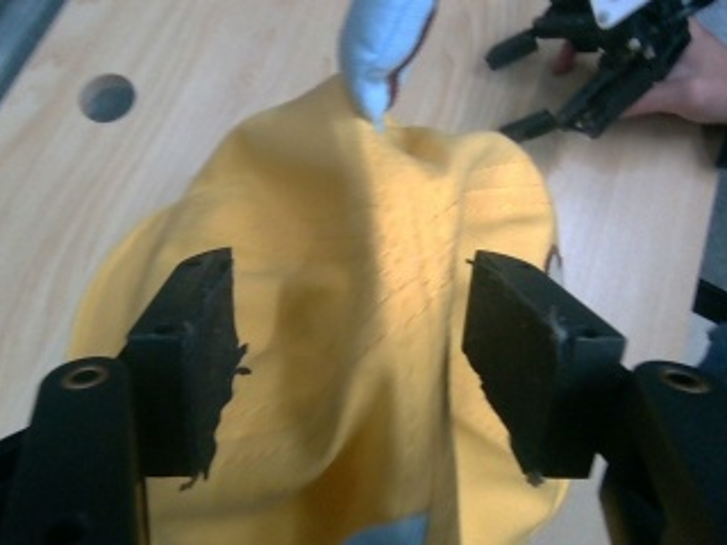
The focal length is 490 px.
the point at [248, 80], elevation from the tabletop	0.0 cm
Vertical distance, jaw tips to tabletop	26.7 cm
